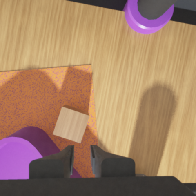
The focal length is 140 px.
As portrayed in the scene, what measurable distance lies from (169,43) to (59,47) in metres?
0.227

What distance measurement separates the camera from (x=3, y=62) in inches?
10.35

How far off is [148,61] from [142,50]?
0.080 feet

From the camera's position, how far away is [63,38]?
276 millimetres

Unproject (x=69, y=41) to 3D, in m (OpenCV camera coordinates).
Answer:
(-0.059, -0.114, 0.278)

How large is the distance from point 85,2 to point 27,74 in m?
0.239

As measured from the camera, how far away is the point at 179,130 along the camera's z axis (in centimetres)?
30.8

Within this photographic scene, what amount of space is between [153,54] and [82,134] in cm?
21.5

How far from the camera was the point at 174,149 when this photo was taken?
30.8 centimetres

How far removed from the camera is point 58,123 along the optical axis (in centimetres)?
22.8

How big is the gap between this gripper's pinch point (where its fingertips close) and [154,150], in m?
0.228

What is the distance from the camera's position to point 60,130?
0.229 metres

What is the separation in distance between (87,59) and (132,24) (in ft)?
0.366

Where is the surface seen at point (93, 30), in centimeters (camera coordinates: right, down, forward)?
(-1.0, -13.7, 28.3)

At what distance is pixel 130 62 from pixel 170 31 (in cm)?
10.5

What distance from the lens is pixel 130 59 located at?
0.961ft

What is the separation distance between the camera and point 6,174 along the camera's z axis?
26.3cm

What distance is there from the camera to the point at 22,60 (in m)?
0.267

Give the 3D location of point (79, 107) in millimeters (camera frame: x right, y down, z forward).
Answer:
(-39, 19, 281)
